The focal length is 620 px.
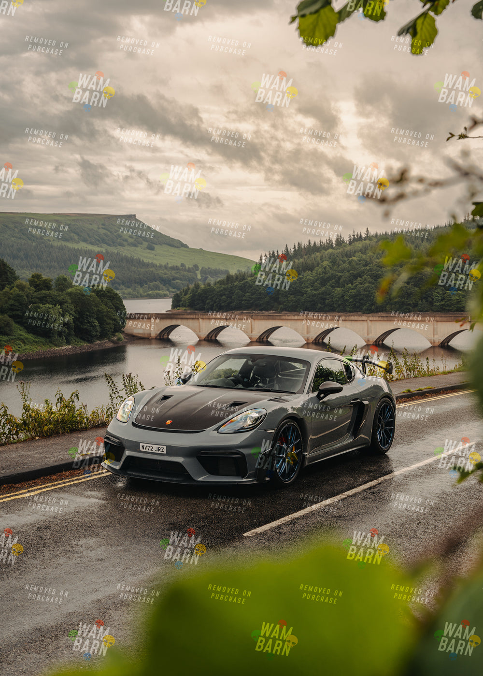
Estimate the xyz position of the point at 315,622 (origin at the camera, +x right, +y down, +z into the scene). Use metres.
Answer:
(0.04, 0.17, 0.36)

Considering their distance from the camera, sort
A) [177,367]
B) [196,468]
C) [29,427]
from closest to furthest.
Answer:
1. [196,468]
2. [29,427]
3. [177,367]

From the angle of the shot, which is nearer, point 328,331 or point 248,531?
point 248,531

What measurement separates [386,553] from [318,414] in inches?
299

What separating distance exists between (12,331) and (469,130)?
80375 millimetres

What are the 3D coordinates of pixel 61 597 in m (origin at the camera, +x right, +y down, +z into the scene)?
(-1.33, 1.92, 4.57)

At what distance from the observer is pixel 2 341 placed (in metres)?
73.4

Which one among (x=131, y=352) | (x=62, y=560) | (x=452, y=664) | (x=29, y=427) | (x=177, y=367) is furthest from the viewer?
(x=131, y=352)

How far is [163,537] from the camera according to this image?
19.2 ft

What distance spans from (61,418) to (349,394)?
553cm

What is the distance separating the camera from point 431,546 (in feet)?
1.53

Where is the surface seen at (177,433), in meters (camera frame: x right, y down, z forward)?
(-0.74, 1.10, 7.14)

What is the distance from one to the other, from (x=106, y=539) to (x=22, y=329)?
252 feet

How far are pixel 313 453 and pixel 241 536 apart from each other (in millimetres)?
2431

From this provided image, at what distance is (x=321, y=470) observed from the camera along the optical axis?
8.71 metres

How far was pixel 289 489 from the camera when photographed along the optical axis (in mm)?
7617

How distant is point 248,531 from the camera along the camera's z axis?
19.7ft

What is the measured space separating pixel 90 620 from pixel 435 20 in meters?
4.10

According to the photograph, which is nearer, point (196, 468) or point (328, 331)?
point (196, 468)

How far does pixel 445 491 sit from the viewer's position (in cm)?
763

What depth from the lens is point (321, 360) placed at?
8781mm

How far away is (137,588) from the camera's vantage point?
452 cm

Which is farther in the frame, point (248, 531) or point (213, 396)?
point (213, 396)
